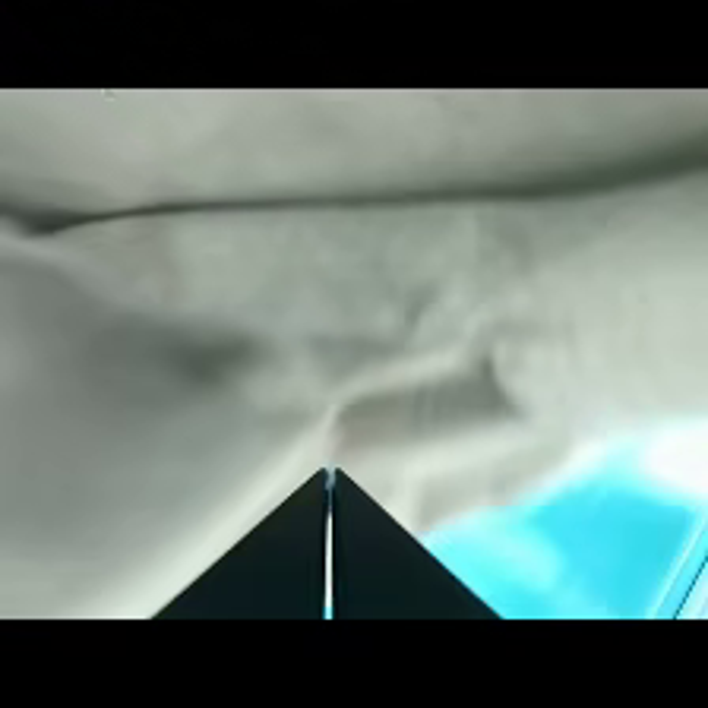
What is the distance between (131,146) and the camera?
0.652 feet

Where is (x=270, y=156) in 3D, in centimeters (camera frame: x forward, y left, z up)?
(22.5, 1.8, 6.2)

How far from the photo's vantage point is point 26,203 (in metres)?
0.187

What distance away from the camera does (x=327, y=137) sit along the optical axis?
0.235m

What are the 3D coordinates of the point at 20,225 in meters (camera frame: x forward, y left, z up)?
(0.191, 0.078, 0.035)

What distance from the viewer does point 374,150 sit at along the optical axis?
24.7cm

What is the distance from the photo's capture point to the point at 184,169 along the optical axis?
0.210m

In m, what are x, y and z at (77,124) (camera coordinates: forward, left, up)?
(0.189, 0.063, 0.060)

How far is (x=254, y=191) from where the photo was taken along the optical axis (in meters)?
0.225

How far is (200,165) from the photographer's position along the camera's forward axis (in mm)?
212

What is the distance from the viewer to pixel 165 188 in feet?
0.682

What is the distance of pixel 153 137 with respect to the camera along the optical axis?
0.662 ft
